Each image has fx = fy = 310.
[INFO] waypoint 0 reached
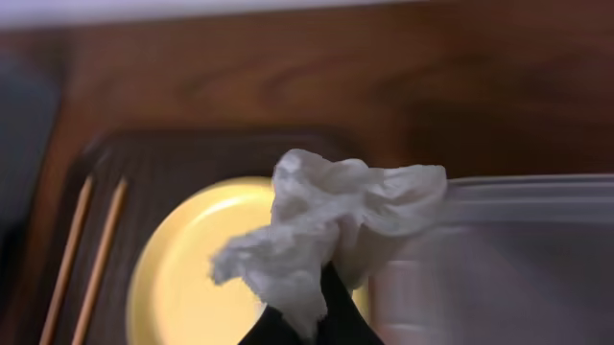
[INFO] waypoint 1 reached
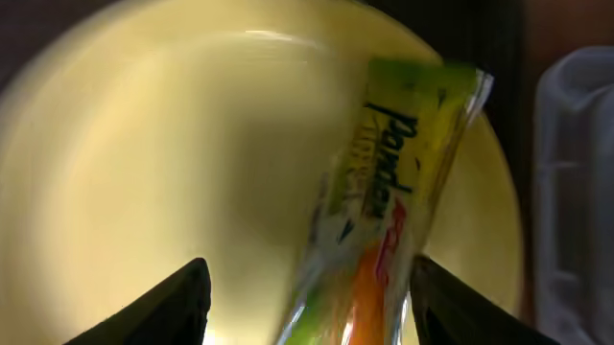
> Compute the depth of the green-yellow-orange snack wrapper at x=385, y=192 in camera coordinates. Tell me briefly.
About 10.3 cm from the camera.
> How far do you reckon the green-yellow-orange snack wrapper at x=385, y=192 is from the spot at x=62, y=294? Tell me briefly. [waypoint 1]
Straight line: 12.5 cm.
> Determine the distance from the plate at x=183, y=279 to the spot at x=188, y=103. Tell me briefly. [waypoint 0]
Around 16.6 cm, point to point.
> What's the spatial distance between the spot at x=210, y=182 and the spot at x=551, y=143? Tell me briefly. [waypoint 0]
About 27.7 cm apart.
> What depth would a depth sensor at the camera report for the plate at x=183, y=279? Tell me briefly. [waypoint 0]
Somewhere near 25.9 cm.
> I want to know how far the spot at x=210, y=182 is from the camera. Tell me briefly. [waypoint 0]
It's about 27.7 cm away.
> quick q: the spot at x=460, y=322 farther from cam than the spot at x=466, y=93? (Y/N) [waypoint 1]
N
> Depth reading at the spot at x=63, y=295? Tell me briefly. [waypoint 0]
Maybe 27.7 cm.
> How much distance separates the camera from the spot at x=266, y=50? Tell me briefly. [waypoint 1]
I'd estimate 11.8 cm.
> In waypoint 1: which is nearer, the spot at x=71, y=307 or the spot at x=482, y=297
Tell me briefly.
It looks like the spot at x=482, y=297 is nearer.
